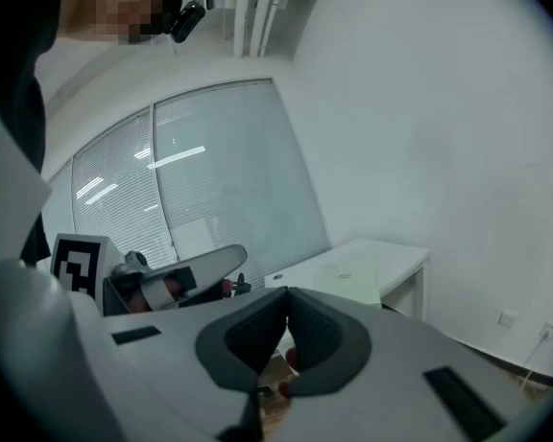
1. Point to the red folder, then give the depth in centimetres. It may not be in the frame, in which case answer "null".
null
2. is the surface at (409, 266) further away than 96 centimeters from cam
Write 1 for yes and 0 for no.
0
3. How far into the scene is the surface at (257, 182), counting from the camera in centimetres?
About 103.1 centimeters
